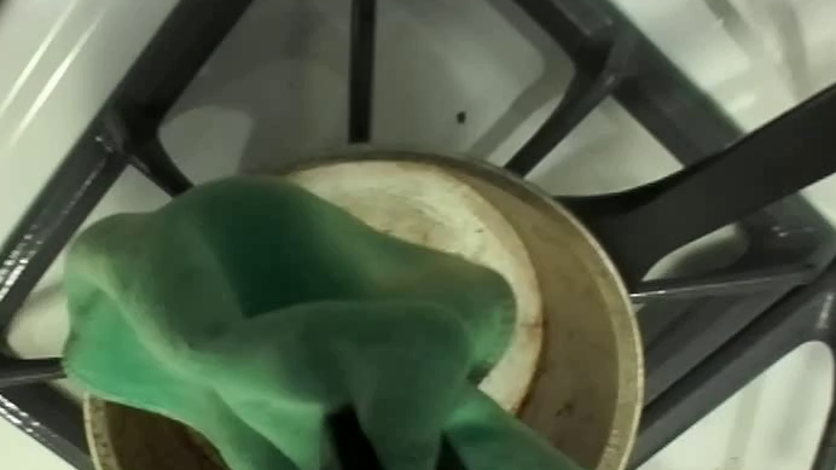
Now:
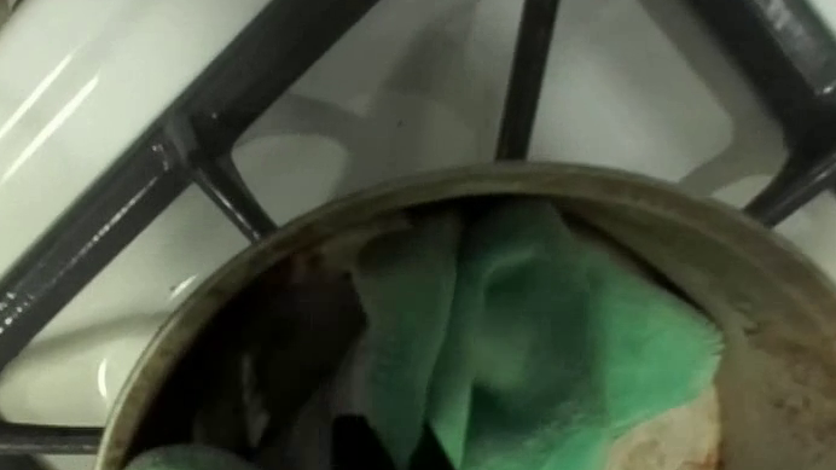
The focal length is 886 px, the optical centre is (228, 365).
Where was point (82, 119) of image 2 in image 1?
[41, 122]
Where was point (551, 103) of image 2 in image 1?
[404, 54]
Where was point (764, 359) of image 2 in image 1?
[546, 248]
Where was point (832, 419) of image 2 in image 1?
[587, 287]
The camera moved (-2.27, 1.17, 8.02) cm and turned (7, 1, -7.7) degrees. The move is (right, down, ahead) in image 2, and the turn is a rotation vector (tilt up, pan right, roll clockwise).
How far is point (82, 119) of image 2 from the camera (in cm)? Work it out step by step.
Match in image 1: (41, 122)
Lens distortion: small
With the camera's turn undone = (41, 122) rotated by (-7, -1, 7.7) degrees = (56, 211)
Shift in y = 211 - 119 = 92 px
Pixels from centre = 211 - 365 = -154 px
Depth = (focal length * move down - pixels from centre * move ahead) / shift = (886 * 1.17 - (-154) * 8.02) / 92 = (1036.62 - (-1235.08)) / 92 = 2271.7 / 92 = 24.7 cm
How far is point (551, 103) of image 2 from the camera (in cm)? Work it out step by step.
Match in image 1: (404, 54)
Lens distortion: small
With the camera's turn undone = (404, 54) rotated by (-7, -1, 7.7) degrees = (414, 196)
Shift in x = 414 - 551 = -137 px
Pixels from centre = 414 - 228 = 186 px
Depth = (focal length * move right - pixels from centre * move ahead) / shift = (886 * (-2.27) - 186 * 8.02) / (-137) = (-2011.22 - 1491.72) / (-137) = -3502.94 / (-137) = 25.6 cm
